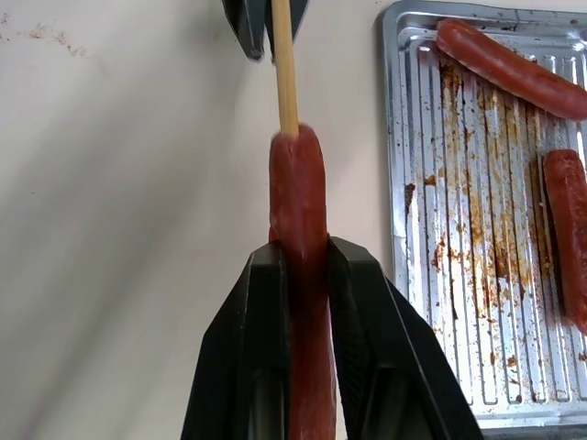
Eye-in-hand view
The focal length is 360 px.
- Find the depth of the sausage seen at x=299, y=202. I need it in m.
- around 0.088 meters
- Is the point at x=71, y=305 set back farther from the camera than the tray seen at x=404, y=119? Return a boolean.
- false
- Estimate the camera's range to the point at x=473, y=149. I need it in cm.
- around 19.3 centimeters
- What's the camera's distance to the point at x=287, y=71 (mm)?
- around 92 millimeters
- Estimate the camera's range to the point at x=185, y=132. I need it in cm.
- around 17.2 centimeters
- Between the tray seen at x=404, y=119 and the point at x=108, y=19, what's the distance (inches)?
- around 6.1 inches
